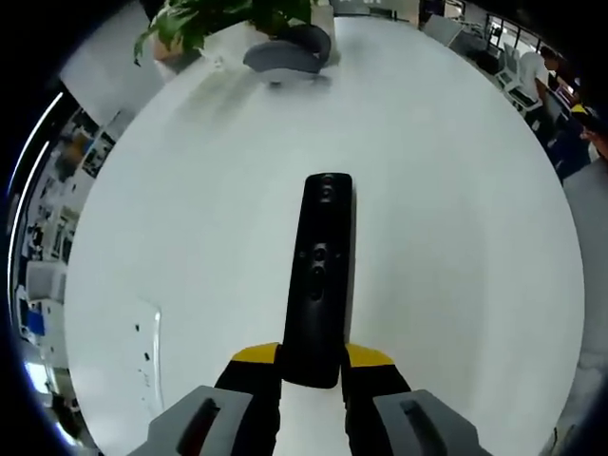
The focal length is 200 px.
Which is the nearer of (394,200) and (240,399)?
(240,399)

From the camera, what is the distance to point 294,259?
0.428 feet

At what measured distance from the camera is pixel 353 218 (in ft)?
0.479

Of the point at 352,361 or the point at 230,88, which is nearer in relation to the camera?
the point at 352,361

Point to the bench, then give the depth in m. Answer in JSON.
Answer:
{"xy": [457, 190], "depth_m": 0.141}

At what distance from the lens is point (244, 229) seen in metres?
0.156

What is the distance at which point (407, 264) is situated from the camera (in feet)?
0.426

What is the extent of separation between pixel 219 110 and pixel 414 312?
13.66 inches

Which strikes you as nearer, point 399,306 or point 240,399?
point 240,399

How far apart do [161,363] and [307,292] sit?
0.563ft

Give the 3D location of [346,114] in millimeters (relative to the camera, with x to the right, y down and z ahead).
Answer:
(35, -143, 185)

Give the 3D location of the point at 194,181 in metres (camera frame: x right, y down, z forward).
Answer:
(-0.133, -0.070, 0.186)

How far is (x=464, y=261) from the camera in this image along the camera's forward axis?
0.123 meters

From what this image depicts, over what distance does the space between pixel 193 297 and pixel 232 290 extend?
0.136ft

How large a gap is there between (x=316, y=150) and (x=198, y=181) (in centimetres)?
13.1

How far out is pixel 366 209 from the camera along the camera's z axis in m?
0.147

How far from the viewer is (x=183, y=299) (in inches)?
5.71

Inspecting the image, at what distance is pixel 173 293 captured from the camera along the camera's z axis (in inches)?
5.85
